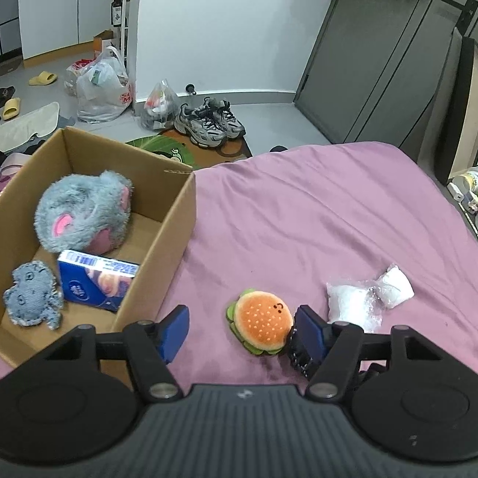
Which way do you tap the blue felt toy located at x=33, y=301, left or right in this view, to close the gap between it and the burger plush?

right

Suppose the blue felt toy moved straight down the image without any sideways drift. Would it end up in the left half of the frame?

yes

